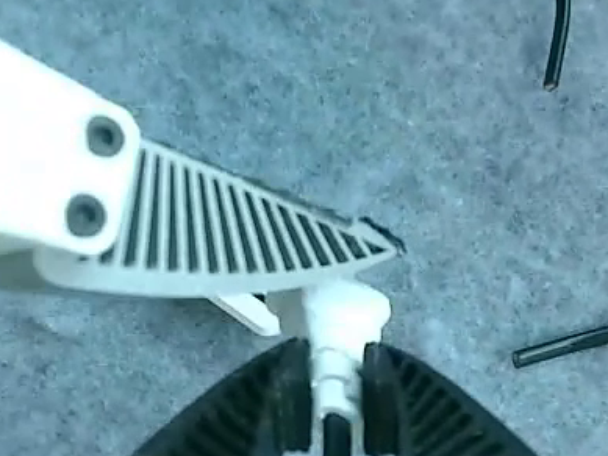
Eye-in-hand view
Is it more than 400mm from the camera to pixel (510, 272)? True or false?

False

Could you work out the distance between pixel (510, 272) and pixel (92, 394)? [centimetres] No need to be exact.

Roughly 13cm

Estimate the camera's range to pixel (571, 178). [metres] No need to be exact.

Roughly 0.21m

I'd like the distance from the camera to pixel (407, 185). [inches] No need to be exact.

Roughly 8in

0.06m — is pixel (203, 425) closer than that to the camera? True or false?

False

